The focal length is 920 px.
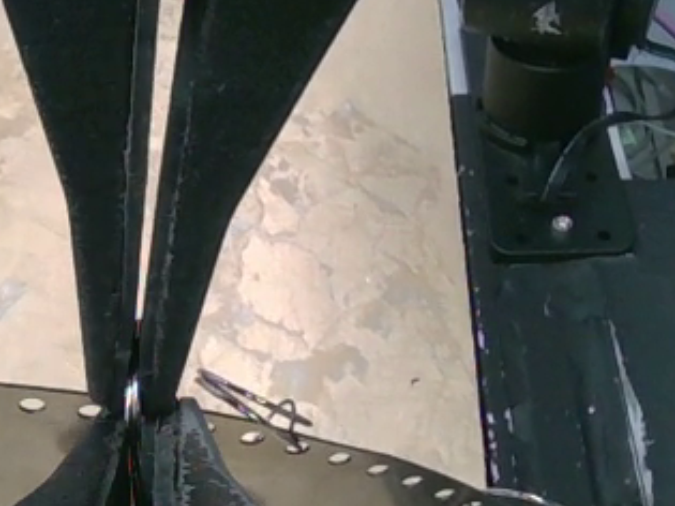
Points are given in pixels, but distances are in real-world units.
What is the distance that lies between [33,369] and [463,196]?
24.9 cm

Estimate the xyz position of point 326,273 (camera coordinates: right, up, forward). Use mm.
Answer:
(-7, -11, 490)

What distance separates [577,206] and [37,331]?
0.949 ft

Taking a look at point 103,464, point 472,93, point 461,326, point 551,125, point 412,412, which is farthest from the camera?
point 472,93

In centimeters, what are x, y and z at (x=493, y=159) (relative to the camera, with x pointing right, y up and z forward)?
(8.3, 5.1, 52.0)

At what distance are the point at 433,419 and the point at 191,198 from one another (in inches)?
13.65

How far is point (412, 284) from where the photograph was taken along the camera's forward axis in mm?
485

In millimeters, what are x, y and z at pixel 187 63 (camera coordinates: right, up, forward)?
(-15, 19, 93)

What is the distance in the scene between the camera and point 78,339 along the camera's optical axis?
467mm

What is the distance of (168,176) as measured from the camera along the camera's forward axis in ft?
0.34

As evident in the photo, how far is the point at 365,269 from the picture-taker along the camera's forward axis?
491 mm

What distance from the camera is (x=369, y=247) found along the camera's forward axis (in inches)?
19.74

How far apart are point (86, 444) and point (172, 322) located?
0.02 m

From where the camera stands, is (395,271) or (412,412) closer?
(412,412)

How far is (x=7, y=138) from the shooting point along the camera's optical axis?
1.857ft

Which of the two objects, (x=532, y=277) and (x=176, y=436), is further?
(x=532, y=277)

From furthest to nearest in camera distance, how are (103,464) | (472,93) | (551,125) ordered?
(472,93)
(551,125)
(103,464)

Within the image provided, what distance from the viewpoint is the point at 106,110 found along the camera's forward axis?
0.308 feet

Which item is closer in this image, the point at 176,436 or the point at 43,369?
the point at 176,436

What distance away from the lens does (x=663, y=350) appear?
0.45m

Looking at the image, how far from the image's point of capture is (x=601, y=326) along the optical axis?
1.505 ft

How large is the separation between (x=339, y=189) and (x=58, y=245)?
0.16 metres

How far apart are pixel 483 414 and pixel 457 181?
0.15 meters
